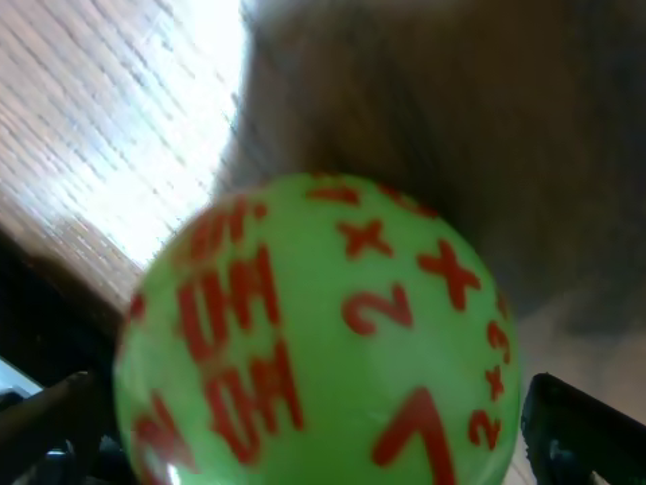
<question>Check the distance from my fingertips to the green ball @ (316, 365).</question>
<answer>41 millimeters in a straight line.</answer>
